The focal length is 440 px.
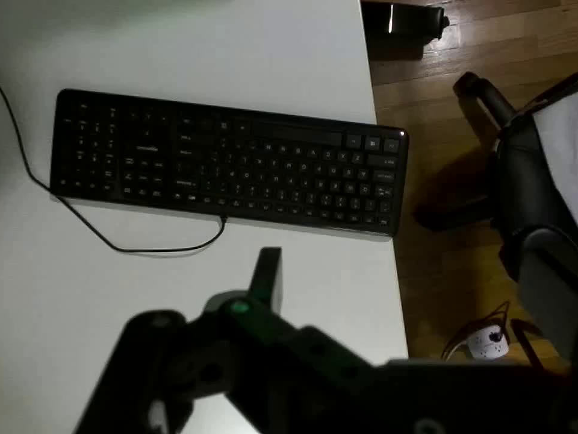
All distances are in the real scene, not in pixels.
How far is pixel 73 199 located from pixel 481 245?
1.043 m

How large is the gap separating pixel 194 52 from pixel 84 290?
0.349 metres

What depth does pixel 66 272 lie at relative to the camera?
2.022 ft

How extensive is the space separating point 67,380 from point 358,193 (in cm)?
48.2

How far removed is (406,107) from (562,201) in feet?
1.849

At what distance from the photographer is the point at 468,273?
123.7cm

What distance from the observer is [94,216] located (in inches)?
23.71

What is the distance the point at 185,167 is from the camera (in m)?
0.561

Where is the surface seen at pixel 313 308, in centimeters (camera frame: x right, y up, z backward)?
(3.3, -12.3, -58.7)

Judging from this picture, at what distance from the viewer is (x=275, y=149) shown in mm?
547

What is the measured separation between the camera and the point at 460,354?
125.1 cm

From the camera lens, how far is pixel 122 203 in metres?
0.582

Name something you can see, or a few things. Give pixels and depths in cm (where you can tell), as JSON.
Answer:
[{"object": "thin black cable", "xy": [155, 250]}, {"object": "wooden floor", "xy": [438, 283], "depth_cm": 125.2}, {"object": "keyboard", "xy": [215, 159], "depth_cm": 55.5}]

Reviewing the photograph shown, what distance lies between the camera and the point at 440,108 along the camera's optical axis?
1.213 meters

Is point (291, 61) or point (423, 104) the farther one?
point (423, 104)

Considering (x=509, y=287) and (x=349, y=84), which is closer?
(x=349, y=84)

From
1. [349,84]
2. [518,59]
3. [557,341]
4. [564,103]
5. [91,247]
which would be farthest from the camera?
[518,59]

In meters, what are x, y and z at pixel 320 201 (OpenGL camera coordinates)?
(0.040, 0.019, -0.547)
